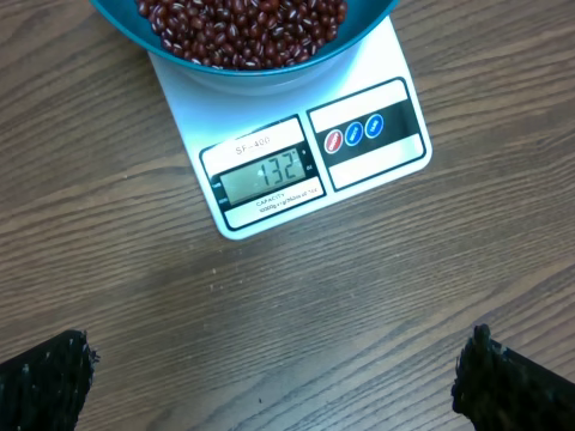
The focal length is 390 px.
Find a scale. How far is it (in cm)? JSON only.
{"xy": [295, 147], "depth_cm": 25.0}
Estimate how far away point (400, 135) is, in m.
0.26
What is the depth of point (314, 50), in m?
0.22
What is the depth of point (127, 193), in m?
0.26
